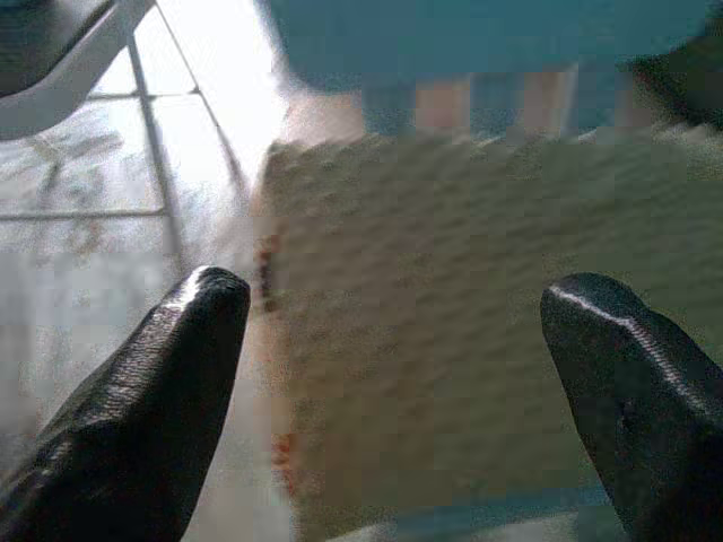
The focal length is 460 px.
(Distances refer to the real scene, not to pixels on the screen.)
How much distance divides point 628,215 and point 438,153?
0.137 meters

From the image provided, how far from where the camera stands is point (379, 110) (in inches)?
14.23

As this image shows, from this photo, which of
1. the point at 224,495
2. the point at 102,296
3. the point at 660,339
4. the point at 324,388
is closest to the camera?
the point at 660,339

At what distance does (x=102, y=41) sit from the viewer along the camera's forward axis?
0.540 meters

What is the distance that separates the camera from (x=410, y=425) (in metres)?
0.265

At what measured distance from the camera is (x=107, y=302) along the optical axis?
2.619 ft

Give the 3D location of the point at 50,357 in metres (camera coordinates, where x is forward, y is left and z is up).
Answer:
(0.747, 0.515, -0.138)

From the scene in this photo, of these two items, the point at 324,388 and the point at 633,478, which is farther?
the point at 324,388

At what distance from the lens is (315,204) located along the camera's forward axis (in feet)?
1.026

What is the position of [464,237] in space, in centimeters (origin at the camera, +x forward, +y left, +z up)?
(30.2, -6.4, 2.3)

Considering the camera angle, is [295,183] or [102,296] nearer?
[295,183]

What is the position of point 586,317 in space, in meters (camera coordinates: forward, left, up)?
(0.084, -0.040, -0.008)

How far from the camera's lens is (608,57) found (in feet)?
1.181

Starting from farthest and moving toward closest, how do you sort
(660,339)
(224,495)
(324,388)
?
(224,495), (324,388), (660,339)

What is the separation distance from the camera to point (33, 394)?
712 mm

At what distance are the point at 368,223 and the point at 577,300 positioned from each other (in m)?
0.224

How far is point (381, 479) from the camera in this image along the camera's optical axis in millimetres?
258

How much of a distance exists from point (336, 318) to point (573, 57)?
27.4 centimetres

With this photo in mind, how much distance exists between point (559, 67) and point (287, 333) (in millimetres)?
292

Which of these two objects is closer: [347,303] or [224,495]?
[347,303]

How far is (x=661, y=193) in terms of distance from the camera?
328 millimetres

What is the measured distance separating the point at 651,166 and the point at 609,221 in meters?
0.069

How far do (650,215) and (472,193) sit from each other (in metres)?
0.124
